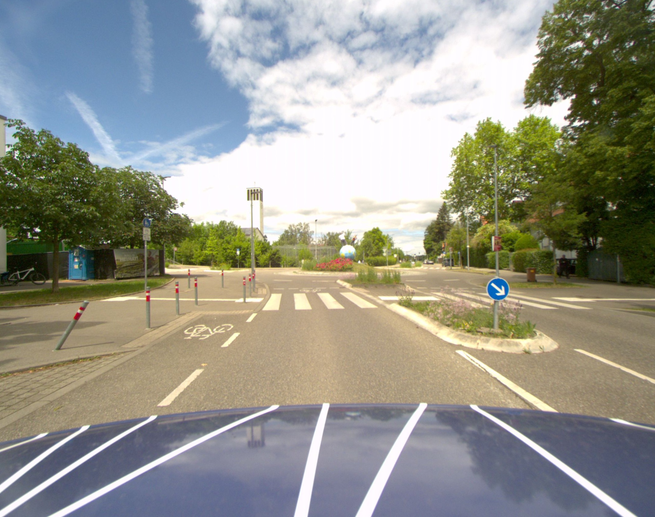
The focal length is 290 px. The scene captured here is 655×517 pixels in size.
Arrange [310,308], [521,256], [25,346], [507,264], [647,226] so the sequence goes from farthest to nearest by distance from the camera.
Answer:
1. [507,264]
2. [521,256]
3. [647,226]
4. [310,308]
5. [25,346]

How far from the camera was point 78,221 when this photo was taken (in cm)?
1148

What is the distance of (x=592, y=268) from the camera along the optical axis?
18.9 metres

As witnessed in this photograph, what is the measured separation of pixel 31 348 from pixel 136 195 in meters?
15.5

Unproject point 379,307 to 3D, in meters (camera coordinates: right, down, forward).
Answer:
(1.69, 1.61, 9.42)

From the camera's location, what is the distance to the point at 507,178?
40330mm

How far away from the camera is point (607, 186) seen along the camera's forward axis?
14.4 m

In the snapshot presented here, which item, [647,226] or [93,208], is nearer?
[93,208]

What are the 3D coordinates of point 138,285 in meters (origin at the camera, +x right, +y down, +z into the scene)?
(-10.11, 1.46, 15.37)

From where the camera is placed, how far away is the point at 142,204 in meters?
19.4

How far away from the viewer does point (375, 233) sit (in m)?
66.2

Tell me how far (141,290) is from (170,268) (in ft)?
92.7

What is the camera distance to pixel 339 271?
28.4 m

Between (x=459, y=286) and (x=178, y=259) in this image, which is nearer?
(x=459, y=286)

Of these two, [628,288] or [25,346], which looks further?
[628,288]

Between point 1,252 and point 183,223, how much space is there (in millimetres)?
10404

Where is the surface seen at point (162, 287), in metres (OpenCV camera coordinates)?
(-8.33, 1.46, 14.48)

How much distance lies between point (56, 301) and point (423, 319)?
42.6 feet

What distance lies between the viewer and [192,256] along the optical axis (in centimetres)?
4970

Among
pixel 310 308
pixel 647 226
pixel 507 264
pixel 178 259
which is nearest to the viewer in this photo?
pixel 310 308

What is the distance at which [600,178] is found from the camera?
14.5 metres

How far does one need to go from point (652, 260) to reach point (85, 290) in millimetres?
27356

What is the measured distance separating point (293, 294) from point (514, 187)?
46757 mm
